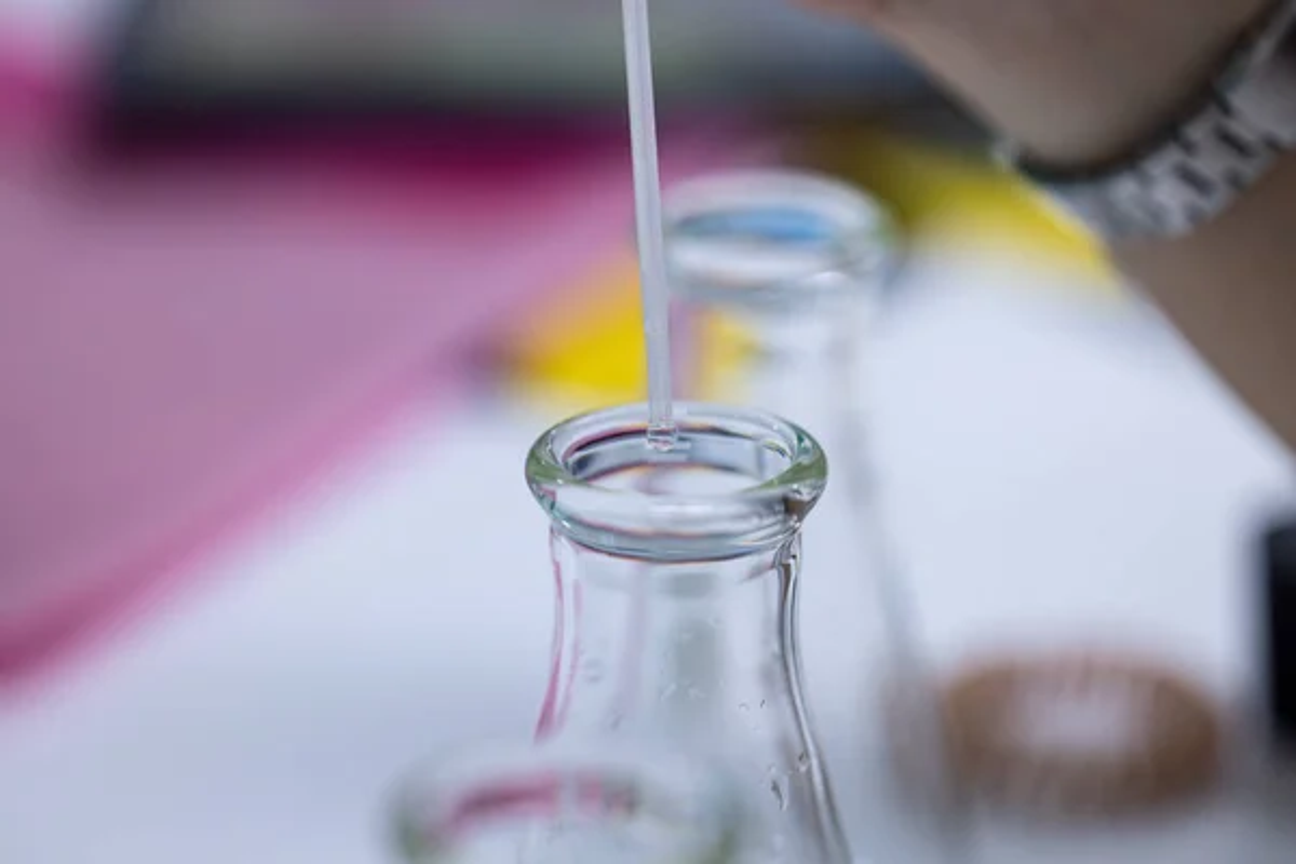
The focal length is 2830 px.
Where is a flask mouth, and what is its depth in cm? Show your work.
Pixel: (679, 484)
Edges: (528, 482), (826, 482)
Apparent span = 826 − 528 = 298 px
Actual span ≈ 3.5 cm
Distance = focal length × actual span / apparent span = 2830 × 3.5 / 298 = 33.2 cm
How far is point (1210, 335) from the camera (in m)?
0.440
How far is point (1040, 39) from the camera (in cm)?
41.5
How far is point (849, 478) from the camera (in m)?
0.449
